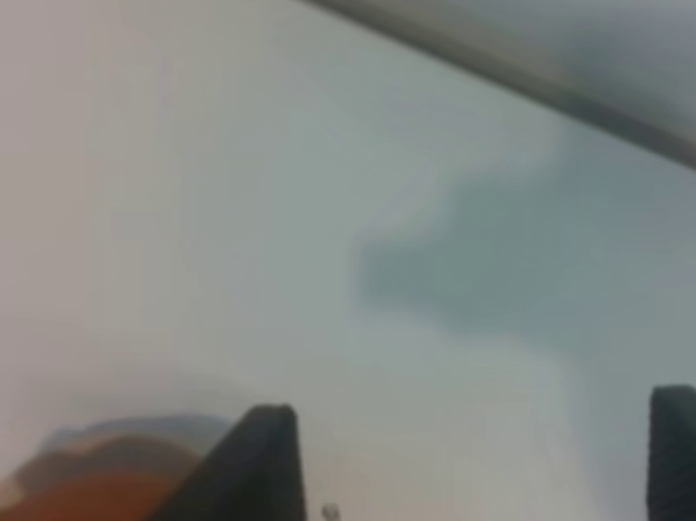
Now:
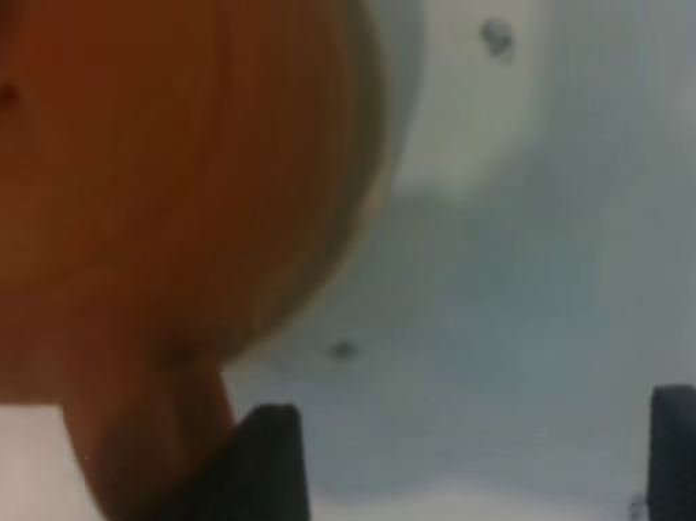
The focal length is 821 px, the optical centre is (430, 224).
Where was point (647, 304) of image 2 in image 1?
out of view
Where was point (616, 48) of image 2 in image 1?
[389, 490]
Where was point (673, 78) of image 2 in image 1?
[423, 500]
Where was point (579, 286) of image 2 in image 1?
out of view
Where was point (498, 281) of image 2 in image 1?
out of view
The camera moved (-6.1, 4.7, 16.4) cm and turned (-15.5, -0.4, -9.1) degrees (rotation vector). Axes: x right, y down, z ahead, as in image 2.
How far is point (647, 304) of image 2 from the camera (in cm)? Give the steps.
In image 1: out of view, so can't triangulate
Depth ≈ 17.1 cm
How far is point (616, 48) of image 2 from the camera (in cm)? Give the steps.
In image 1: (389, 490)
Lens distortion: small
Corrected for the turn = (389, 490) rotated by (15.5, 0.4, 9.1) degrees = (374, 251)
Disparity in x = 374 - 616 = -242 px
Pixels from centre = 374 - 430 = -56 px
Depth = (focal length · move right - pixels from centre · move ahead) / disparity = (821 · (-6.1) - (-56) · 16.4) / (-242) = (-5008.1 - (-918.4)) / (-242) = -4089.7 / (-242) = 16.9 cm
